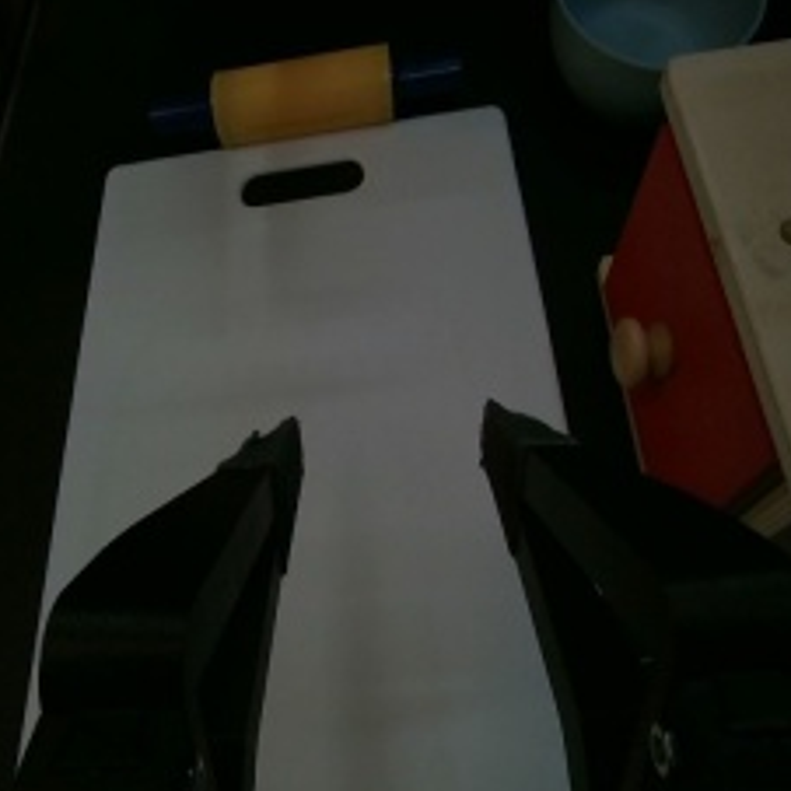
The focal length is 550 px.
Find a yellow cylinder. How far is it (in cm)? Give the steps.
Pixel: (334, 89)
Edges: (212, 111), (391, 82)
Size in the image = √((391 - 212)² + (111 - 82)²) = 181 px
Actual size ≈ 11.1 cm
Depth = focal length × actual size / size in the image = 550 × 11.1 / 181 = 33.7 cm
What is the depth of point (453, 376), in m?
0.288
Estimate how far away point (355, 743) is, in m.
0.231
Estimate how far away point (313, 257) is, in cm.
32.5
